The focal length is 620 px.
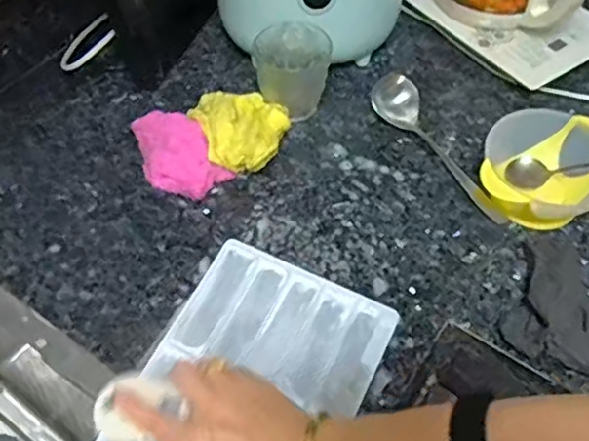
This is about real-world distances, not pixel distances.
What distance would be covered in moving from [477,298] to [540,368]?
7.9 cm

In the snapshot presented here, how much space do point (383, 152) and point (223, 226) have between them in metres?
0.19

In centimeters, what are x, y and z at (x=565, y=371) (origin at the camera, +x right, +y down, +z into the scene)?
(22.5, 12.5, 51.8)

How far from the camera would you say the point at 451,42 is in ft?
2.54

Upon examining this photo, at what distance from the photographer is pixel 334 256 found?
1.932 feet

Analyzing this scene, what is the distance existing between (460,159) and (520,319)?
0.639 ft

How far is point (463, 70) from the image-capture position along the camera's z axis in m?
0.76

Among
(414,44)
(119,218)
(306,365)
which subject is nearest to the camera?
(306,365)

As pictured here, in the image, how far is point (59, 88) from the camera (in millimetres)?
711

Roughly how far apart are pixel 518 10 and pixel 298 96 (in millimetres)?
304

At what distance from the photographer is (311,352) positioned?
512 millimetres

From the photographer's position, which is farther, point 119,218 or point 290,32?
point 290,32

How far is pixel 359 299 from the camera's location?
21.13 inches

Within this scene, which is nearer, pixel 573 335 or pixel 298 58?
pixel 573 335

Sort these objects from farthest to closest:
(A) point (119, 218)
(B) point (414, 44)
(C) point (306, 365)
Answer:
1. (B) point (414, 44)
2. (A) point (119, 218)
3. (C) point (306, 365)

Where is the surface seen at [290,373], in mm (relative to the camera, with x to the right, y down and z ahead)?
(-4, 123, 501)

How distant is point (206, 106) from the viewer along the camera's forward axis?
651mm

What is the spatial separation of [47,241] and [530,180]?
1.582 feet

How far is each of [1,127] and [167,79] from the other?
187mm

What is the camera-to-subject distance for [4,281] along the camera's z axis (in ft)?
1.85

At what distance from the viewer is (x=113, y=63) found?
739 mm

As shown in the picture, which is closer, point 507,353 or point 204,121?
point 507,353

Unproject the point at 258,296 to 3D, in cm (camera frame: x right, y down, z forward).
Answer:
(-3.1, 6.6, 54.0)
